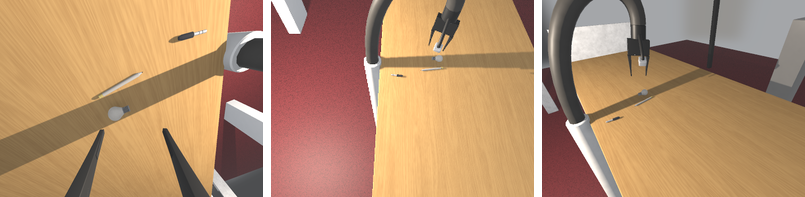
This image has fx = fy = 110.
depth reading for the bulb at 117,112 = 25.2 cm
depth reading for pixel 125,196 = 53.6 cm
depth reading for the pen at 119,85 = 24.3 cm
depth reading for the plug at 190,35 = 21.5 cm
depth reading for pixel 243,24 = 114.2 cm
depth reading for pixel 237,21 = 111.8 cm
